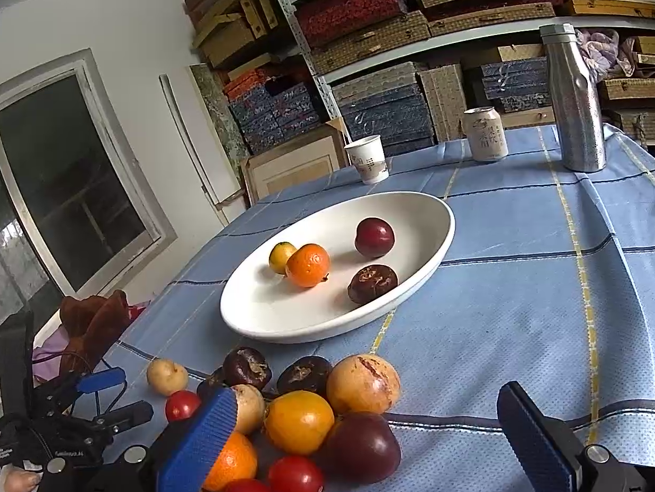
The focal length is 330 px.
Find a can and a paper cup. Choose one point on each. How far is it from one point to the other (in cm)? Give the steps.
Can: at (482, 122), depth ~ 44.8 cm
Paper cup: at (365, 154), depth ~ 56.6 cm
Offset across the image ~ 19.0 cm
Depth offset = 56.6 - 44.8 = 11.8 cm
Total distance = sqrt(offset across the image**2 + depth offset**2) = sqrt(19.0**2 + 11.8**2) = 22.4 cm
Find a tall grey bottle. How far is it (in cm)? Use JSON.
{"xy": [571, 84], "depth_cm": 29.6}
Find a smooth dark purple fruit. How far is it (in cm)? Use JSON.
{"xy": [361, 450], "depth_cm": 14.4}
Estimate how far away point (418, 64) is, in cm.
117.3
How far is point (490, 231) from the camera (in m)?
0.318
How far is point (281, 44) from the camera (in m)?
1.414
